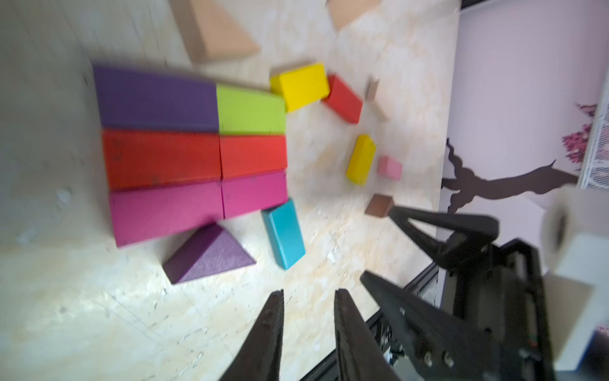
Input: Along the viewing direction, how far away is the surface at (161, 225) (mm)? Just the number.
Output: 131
Input: Compute the depth of the tan wooden triangle at (216, 32) in camera coordinates. Report lengths in mm. Just the number.
Output: 128
Input: Find the distance between the surface at (87, 304) and the camera. Report lengths in mm. Just the number.
Output: 122
Input: Say whether the surface at (96, 274) sits closer to the lens than the surface at (262, 159) does.
Output: Yep
Input: the depth at the building blocks at (197, 148) (mm)? Just the number.
Output: 141
Input: For the surface at (132, 78) and the surface at (236, 101), whose distance to the camera is larger?
Output: surface at (236, 101)
Input: I'd like to know the distance between the tan wooden triangle at (216, 32) and the building blocks at (197, 148). Report lengths in mm. Just the number.
Output: 67
